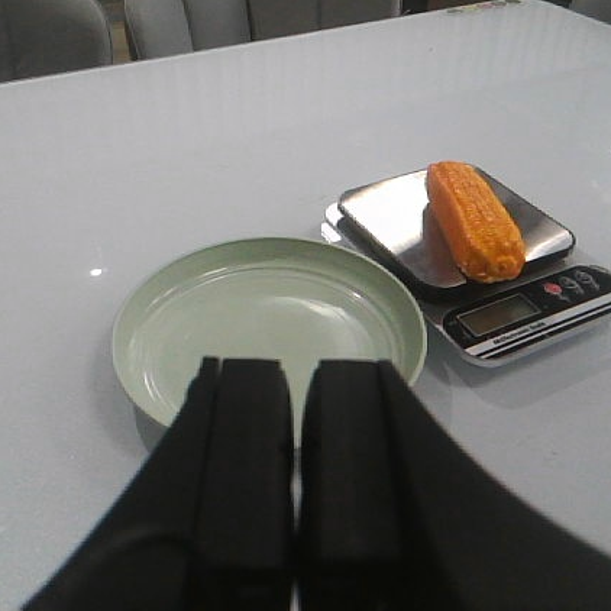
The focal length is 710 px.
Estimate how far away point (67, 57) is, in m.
1.086
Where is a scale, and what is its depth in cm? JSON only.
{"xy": [498, 322], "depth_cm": 46.5}
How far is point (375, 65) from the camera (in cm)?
92.3
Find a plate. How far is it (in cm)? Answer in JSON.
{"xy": [300, 303], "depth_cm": 50.8}
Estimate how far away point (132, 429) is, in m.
0.422
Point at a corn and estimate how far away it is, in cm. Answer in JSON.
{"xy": [482, 238], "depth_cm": 45.7}
